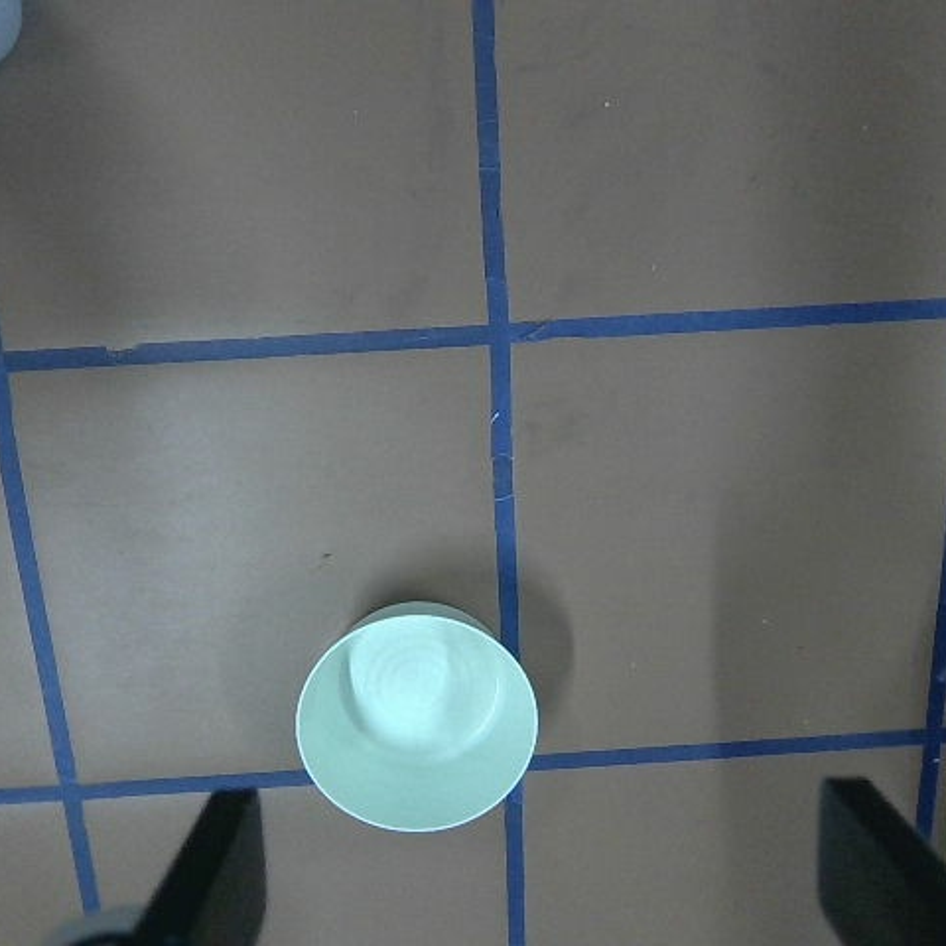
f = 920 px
To center the gripper on the mint-green bowl at (x=416, y=714), go left or right?
Answer: left
How far ahead of the fingertips, along the gripper's axis, is the mint-green bowl at (x=416, y=714)? Give it in centimeters. Leave out the unit.
Answer: 32.7
